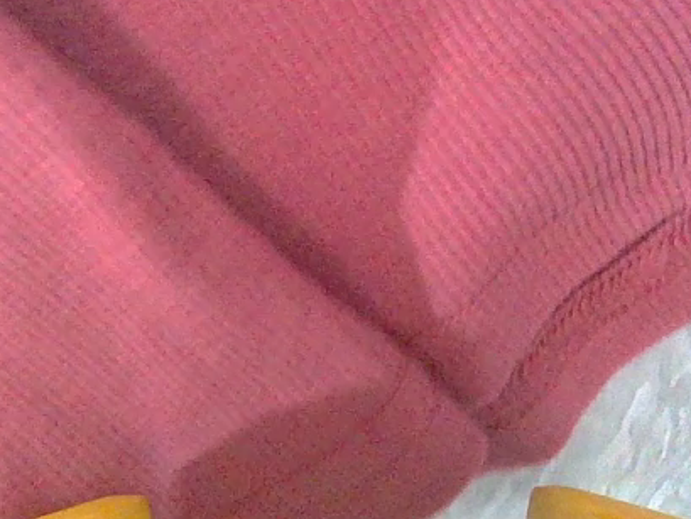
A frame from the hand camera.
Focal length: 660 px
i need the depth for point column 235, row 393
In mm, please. I'd say 90 millimetres.
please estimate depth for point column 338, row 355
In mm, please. I'd say 93 millimetres.
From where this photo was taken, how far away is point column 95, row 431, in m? 0.089 metres or so.
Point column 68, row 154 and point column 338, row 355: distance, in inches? They're about 1.7 inches apart.
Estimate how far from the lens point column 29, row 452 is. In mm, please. Close to 88 millimetres.
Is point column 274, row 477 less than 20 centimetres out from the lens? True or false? true
